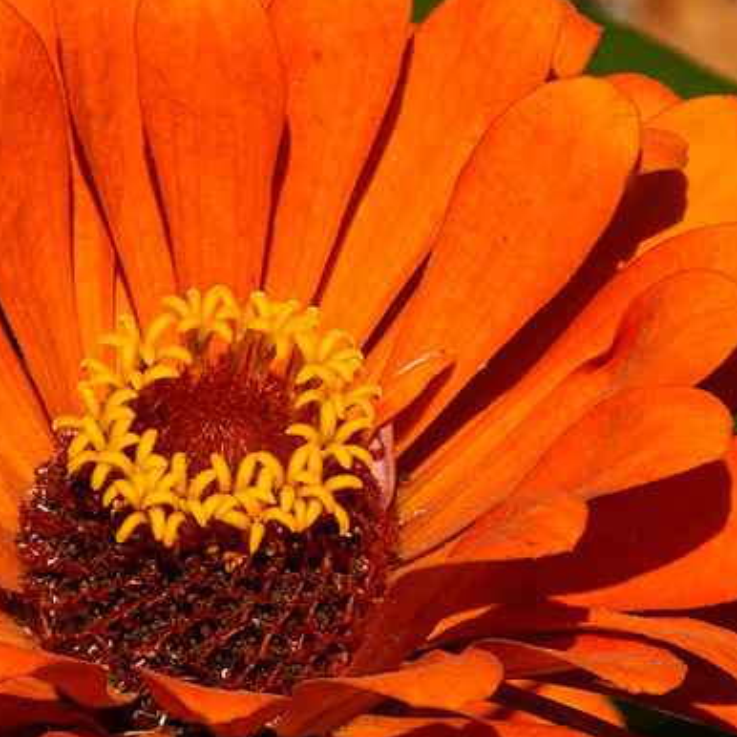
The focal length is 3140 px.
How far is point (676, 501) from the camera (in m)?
0.168
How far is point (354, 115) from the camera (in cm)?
18.2
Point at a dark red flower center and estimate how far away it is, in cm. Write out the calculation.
Pixel: (212, 503)
Opposite edges: (132, 720), (289, 304)
Apparent size = √((289 − 132)² + (720 − 304)²) = 445 px
Physical size ≈ 2.7 cm
Depth = focal length × physical size ÷ apparent size = 3140 × 2.7 ÷ 445 = 19.1 cm
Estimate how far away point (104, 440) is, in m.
0.191
